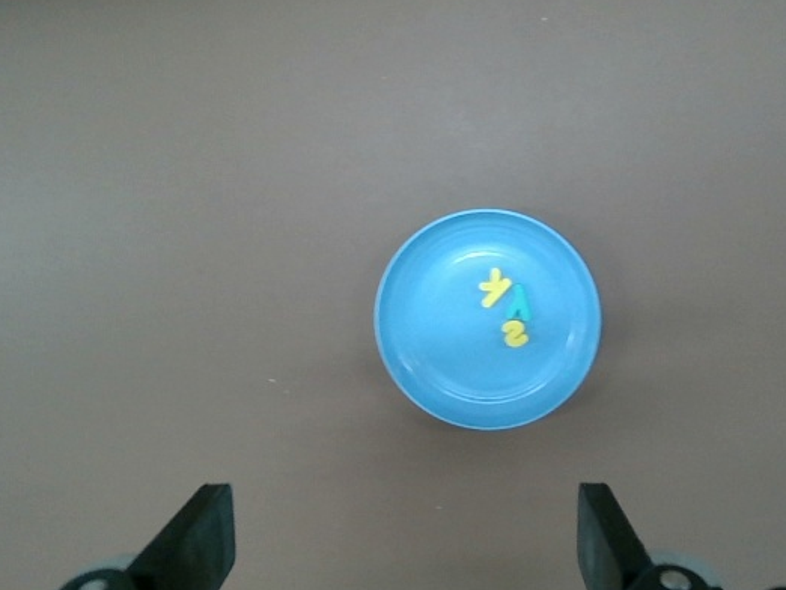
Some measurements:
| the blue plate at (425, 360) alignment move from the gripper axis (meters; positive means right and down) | [-0.008, 0.048] |
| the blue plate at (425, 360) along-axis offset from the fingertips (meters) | 0.369 |
